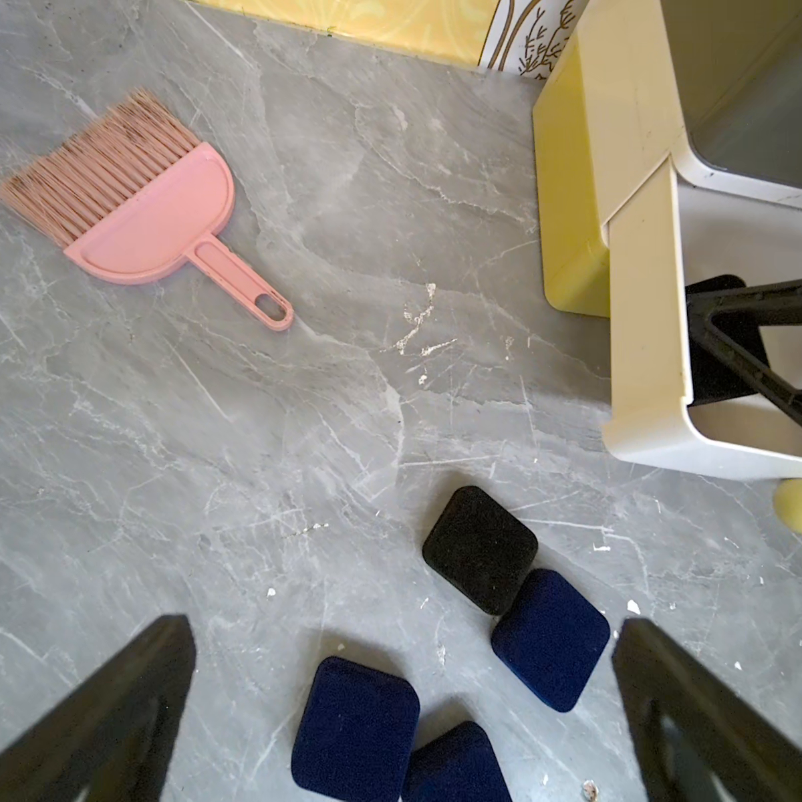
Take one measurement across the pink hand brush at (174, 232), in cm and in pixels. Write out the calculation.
True size ≈ 19.4 cm
Opposite edges: (68, 140), (284, 329)
Apparent size = √((284 - 68)² + (329 - 140)²) = 287 px
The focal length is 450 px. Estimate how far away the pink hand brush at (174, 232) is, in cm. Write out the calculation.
Depth = focal length · true size / apparent size = 450 · 19.4 / 287 = 30.4 cm
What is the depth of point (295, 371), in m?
0.30
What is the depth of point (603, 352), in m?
0.35
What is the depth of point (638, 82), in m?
0.27
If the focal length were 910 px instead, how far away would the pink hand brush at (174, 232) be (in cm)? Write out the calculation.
Depth = focal length · true size / apparent size = 910 · 19.4 / 287 = 61.5 cm
